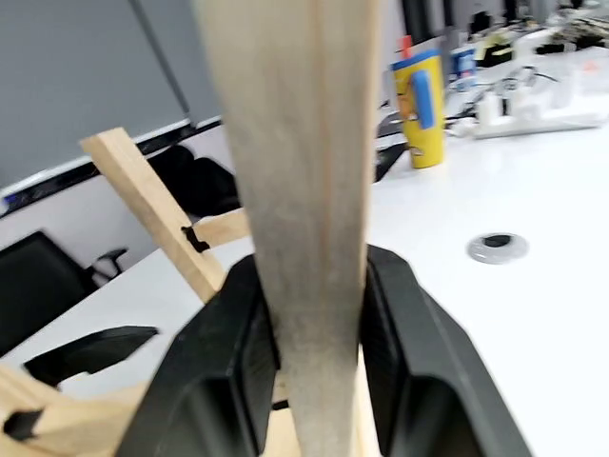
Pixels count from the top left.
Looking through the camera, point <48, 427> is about 13.9cm away.
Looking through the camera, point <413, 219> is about 37.8cm away.
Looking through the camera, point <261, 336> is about 6.3cm away.
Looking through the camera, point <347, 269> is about 6.2cm away.
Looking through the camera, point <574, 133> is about 41.3cm away.
